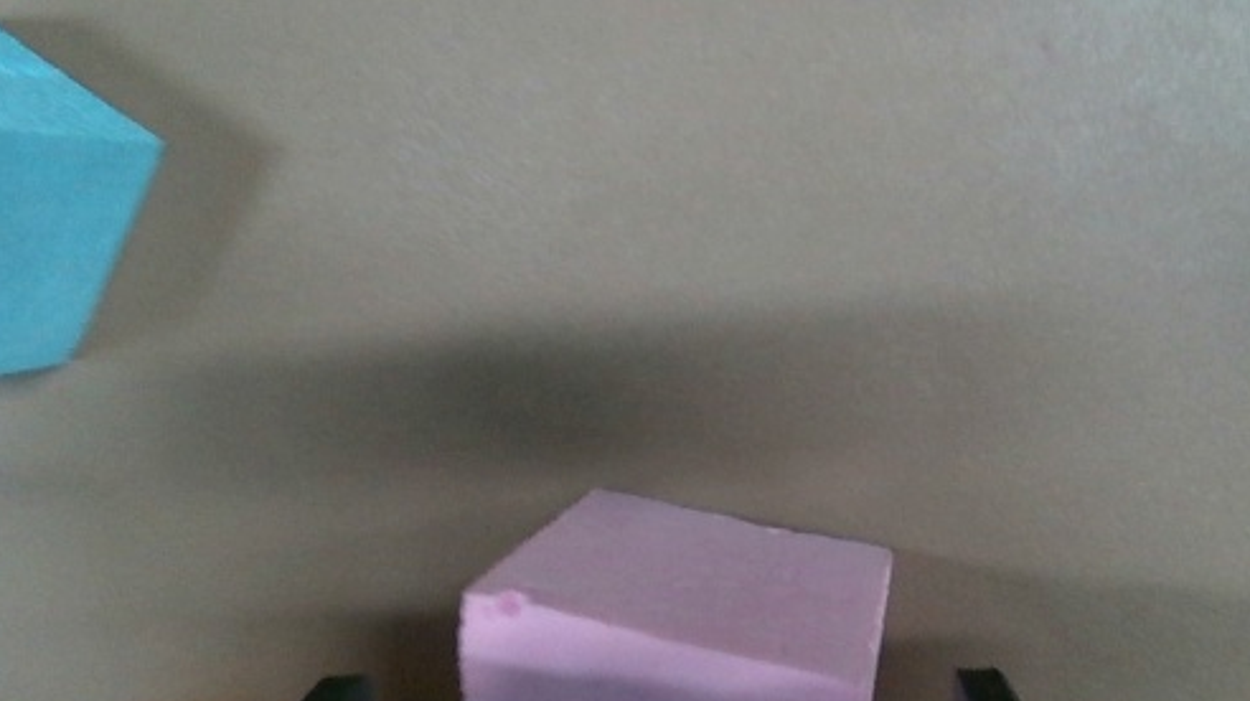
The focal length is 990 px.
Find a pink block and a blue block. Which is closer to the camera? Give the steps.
Pink block: pixel (669, 664), depth ≈ 13.8 cm
Blue block: pixel (31, 171), depth ≈ 19.6 cm
Compare the depths: 13.8 < 19.6
Closer: pink block
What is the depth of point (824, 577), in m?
0.173
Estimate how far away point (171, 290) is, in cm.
22.8
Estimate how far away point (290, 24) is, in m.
0.214
